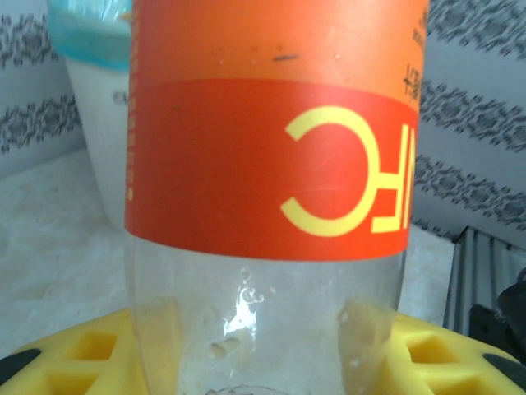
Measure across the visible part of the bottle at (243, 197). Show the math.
True size ≈ 5.3 cm
Edges: (126, 197), (410, 197)
Size in pixels = 410 − 126 = 284 px
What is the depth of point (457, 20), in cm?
50.7
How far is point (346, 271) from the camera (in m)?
0.052
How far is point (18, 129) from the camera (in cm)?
54.7
